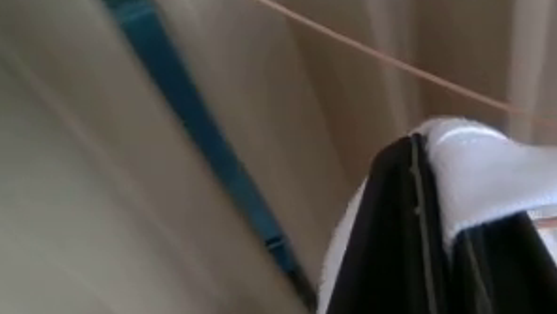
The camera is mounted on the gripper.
### How far away does point (461, 81) sit from the point where this was shot?
[A] 164.4 centimeters [B] 82.2 centimeters [C] 41.1 centimeters
B

### Point (311, 249) further away than point (375, 130)?
[A] No [B] Yes
B

### i need the depth for point (369, 115)
[A] 148.0 centimeters [B] 81.8 centimeters [C] 45.3 centimeters
B

### Give me the depth of point (311, 194).
[A] 90.0 centimeters [B] 45.8 centimeters
A

### Less than 100 centimeters between the lens and point (206, 185)?
[A] Yes [B] No
A

### Point (369, 115) to point (311, 249), how far?
[A] 9.8 centimeters [B] 27.5 centimeters [C] 13.8 centimeters [D] 19.5 centimeters
B

